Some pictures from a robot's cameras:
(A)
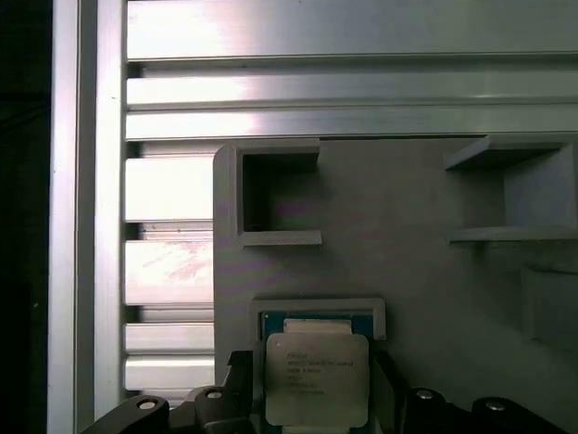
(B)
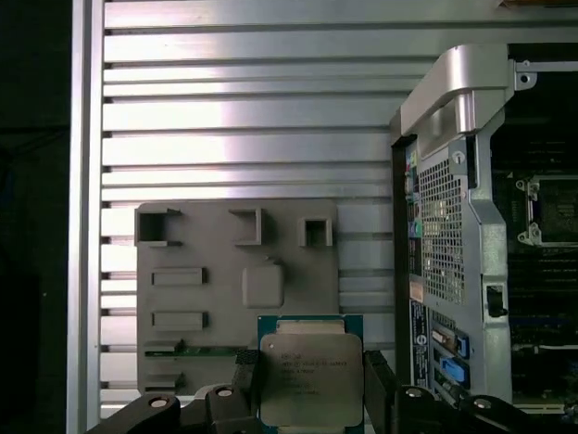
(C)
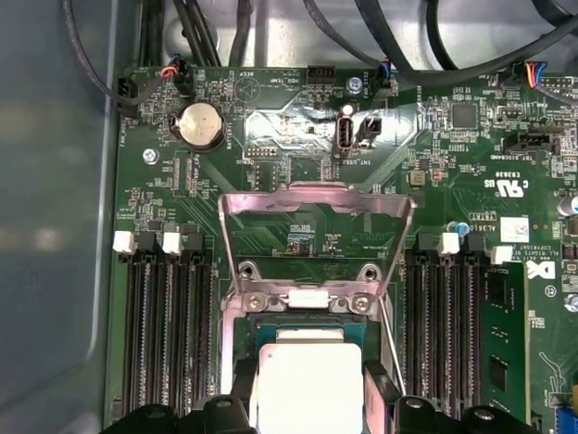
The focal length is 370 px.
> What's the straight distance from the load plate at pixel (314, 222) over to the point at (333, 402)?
0.076 m
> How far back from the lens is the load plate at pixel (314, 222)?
0.168 m
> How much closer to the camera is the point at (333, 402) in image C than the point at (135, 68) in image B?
0.272 m
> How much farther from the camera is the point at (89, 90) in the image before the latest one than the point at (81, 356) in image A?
0.246 m
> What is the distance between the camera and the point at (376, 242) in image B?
0.403 m
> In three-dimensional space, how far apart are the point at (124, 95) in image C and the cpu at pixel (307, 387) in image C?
0.149 m
